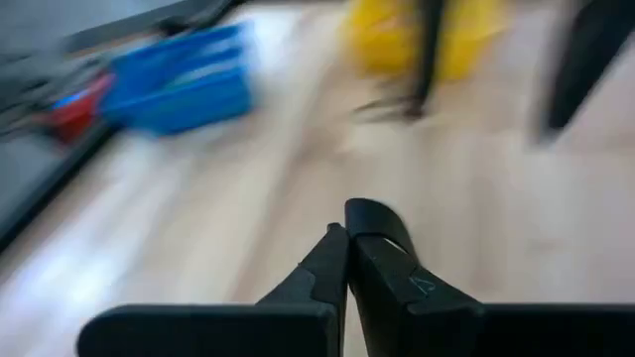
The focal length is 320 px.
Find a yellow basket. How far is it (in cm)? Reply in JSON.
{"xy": [382, 18], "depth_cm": 40.5}
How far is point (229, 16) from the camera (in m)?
0.540
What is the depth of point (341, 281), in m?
0.067
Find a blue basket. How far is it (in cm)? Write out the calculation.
Position in the image: (180, 90)
Endpoints: (100, 105), (247, 66)
Size in pixels = √((247 − 100)² + (105 − 66)²) = 152 px
Real size ≈ 15.5 cm
Depth = focal length × real size ÷ size in pixels = 320 × 15.5 ÷ 152 = 32.6 cm
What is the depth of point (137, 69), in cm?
38.9
